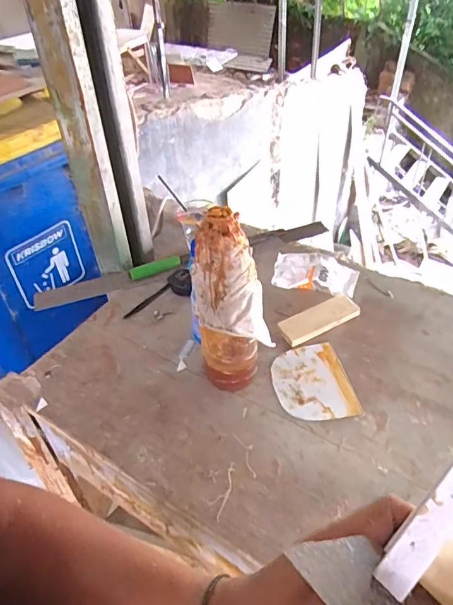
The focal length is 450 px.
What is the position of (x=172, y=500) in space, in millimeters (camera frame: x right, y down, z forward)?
(-73, 266, 611)

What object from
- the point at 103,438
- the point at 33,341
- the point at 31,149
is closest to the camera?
the point at 103,438

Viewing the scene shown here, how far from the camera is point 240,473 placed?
63.1 cm

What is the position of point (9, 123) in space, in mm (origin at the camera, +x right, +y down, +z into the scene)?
(-531, -437, 1108)

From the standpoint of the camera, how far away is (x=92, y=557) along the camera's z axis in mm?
287

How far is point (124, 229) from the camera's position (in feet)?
3.04

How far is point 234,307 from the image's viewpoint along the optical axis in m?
0.58

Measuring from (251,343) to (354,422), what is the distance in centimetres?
20.0

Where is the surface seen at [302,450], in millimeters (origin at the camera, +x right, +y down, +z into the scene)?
(111, 215, 659)

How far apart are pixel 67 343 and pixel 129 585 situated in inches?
24.16

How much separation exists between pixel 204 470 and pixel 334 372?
268mm

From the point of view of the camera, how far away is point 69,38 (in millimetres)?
691

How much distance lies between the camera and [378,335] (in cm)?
82.3

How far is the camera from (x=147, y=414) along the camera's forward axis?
712 millimetres

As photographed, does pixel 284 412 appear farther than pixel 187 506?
Yes

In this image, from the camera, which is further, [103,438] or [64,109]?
[64,109]

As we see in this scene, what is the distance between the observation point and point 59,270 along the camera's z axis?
1.30m

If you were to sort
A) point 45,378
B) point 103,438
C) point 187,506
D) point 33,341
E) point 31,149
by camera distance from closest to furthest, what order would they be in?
point 187,506 → point 103,438 → point 45,378 → point 31,149 → point 33,341

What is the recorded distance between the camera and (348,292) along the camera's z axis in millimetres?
872

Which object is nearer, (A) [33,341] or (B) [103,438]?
(B) [103,438]

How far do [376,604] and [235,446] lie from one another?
0.47 metres

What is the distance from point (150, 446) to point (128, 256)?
1.483ft

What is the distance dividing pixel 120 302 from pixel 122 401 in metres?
0.24
